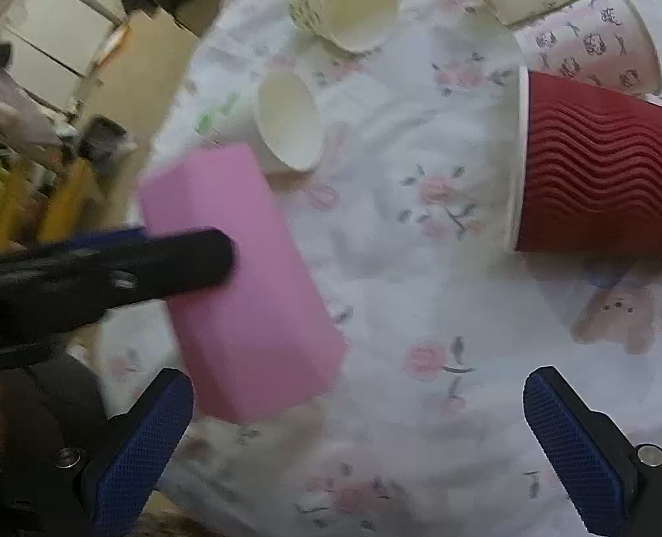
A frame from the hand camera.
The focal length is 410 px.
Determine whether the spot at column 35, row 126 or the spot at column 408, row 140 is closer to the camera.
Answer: The spot at column 408, row 140
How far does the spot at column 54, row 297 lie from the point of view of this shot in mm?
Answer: 76 mm
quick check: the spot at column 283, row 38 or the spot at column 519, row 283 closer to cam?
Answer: The spot at column 519, row 283
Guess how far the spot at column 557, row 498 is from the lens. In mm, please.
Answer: 137 mm
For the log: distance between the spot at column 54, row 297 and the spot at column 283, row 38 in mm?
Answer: 318 mm
